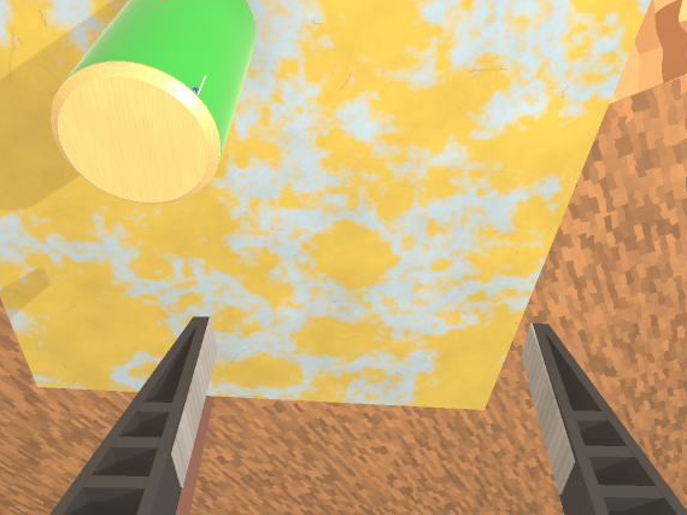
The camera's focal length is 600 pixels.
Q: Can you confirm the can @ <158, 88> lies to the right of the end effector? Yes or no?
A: No
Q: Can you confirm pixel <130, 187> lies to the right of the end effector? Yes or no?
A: No
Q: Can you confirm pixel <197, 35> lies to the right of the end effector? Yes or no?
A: No
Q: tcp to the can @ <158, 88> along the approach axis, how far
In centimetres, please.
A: Roughly 9.8 centimetres ahead of the tips.
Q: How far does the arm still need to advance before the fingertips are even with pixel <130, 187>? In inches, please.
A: Estimated 4.0 inches.
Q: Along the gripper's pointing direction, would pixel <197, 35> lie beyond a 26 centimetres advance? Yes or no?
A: No
